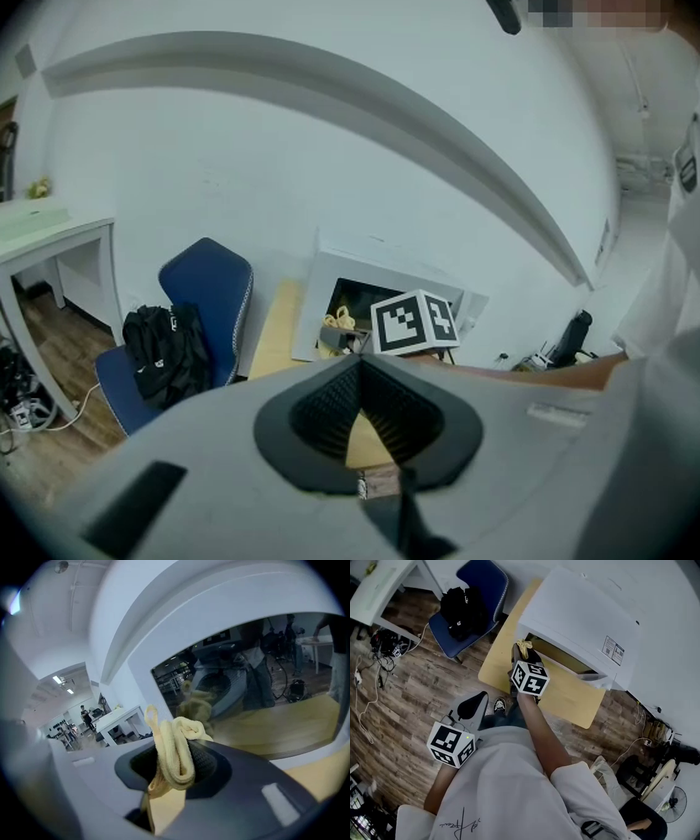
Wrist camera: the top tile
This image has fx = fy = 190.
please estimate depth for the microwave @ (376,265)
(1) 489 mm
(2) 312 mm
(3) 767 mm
2
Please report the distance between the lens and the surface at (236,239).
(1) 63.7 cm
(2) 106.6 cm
1
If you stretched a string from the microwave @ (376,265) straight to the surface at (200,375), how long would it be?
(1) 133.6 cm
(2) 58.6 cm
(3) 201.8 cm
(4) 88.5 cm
2
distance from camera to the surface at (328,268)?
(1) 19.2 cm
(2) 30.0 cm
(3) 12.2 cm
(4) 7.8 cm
2
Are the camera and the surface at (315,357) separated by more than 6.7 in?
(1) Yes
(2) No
1
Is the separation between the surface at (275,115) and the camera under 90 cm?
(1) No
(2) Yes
2
